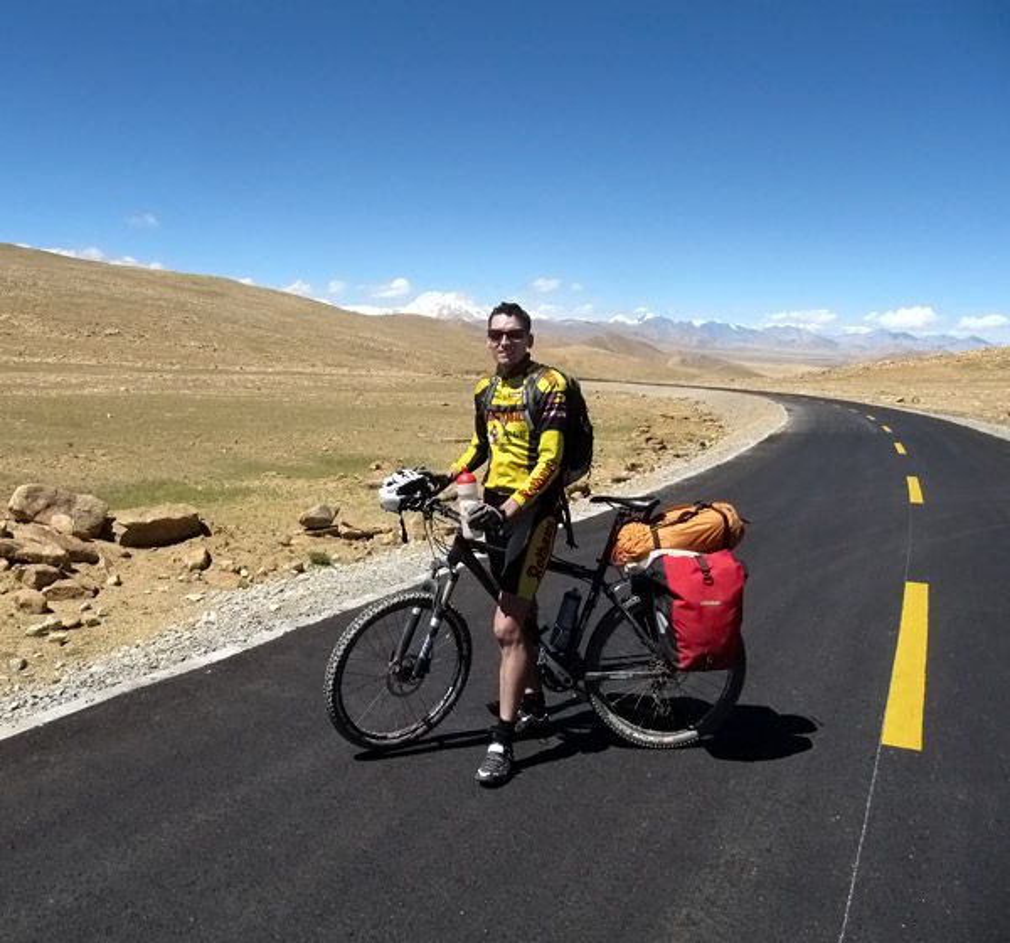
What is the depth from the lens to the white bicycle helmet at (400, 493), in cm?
395.5
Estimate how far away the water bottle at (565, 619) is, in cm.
423.8
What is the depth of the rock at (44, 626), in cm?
660.5
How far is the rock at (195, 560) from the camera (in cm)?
893.0
